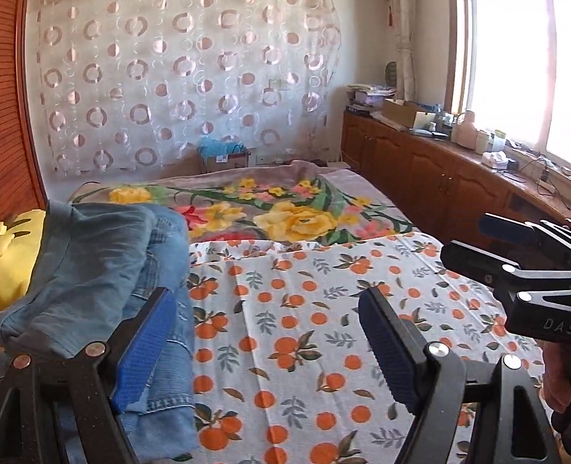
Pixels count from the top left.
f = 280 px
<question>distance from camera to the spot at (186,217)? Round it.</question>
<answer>1.0 m or so.</answer>
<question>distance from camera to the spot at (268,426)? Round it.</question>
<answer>0.2 m or so.</answer>
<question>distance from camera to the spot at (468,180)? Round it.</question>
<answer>1.3 m or so.</answer>
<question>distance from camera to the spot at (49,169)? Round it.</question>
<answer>1.5 m or so.</answer>
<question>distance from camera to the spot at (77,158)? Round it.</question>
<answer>1.6 m or so.</answer>
